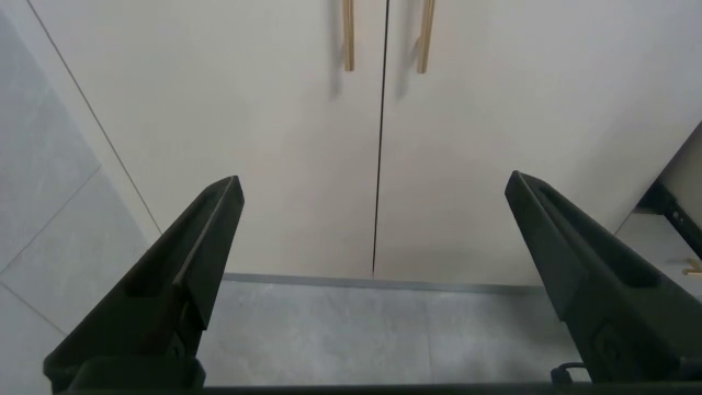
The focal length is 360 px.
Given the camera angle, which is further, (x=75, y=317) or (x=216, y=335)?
(x=216, y=335)

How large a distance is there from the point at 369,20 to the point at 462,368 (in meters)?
0.655

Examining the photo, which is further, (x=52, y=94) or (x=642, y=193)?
(x=642, y=193)

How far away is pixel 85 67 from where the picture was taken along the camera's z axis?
0.428 m

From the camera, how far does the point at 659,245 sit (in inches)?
24.09

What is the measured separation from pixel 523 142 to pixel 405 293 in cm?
45.6

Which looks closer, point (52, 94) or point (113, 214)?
point (52, 94)

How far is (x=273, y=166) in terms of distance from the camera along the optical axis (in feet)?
1.720

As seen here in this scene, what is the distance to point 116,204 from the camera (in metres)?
0.574

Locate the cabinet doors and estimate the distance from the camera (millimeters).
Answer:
(274,144), 498 millimeters

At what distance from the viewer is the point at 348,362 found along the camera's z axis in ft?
2.368

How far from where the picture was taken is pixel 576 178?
0.520m

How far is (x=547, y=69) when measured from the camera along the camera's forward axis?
1.346 ft

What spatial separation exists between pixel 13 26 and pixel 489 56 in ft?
1.776

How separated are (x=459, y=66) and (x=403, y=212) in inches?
9.72

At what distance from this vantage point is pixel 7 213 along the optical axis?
411 millimetres

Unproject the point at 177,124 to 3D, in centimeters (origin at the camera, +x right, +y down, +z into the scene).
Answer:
(-23.4, -10.7, 47.9)

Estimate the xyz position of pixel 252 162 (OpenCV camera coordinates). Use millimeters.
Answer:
(-142, -59, 520)
